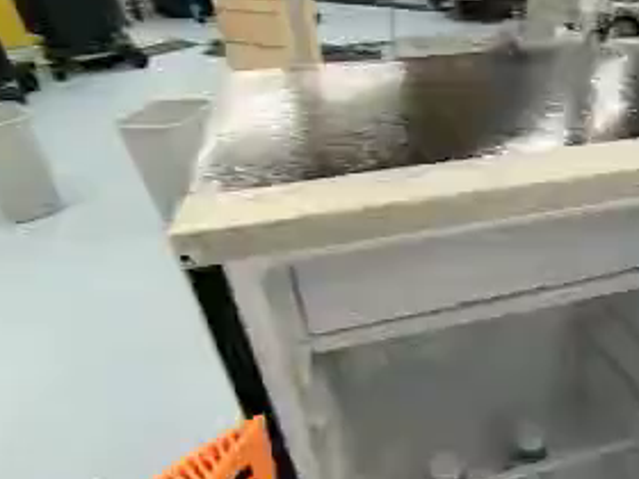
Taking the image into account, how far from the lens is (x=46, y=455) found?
54.61 inches

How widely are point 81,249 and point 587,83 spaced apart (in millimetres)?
2132

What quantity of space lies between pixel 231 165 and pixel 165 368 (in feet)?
4.212

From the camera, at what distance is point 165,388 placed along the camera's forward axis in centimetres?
151.0

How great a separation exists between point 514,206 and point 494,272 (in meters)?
0.128

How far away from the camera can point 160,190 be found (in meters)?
2.349

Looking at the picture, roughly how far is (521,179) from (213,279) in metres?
0.193

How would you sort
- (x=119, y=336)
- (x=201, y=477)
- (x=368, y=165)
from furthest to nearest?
(x=119, y=336) → (x=368, y=165) → (x=201, y=477)

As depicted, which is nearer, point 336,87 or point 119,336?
point 336,87

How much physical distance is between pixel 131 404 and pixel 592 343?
45.36 inches

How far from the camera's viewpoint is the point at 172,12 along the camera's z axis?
7.652m

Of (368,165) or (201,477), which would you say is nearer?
(201,477)

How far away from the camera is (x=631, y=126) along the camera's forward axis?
37.6 cm

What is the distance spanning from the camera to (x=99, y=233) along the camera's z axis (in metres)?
2.413

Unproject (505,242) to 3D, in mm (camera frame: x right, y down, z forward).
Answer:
(147, 1, 424)

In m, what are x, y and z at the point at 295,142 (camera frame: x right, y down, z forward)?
(-0.013, -0.069, 0.438)

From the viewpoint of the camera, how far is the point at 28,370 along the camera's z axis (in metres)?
1.698

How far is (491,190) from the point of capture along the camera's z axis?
0.320 m

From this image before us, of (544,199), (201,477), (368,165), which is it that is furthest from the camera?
(368,165)

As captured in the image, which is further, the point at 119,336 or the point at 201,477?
the point at 119,336

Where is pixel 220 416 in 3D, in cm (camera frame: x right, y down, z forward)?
(-22.6, 42.2, 137.4)

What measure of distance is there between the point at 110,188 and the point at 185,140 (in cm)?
73.7

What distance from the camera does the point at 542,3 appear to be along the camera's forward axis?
3.170 meters
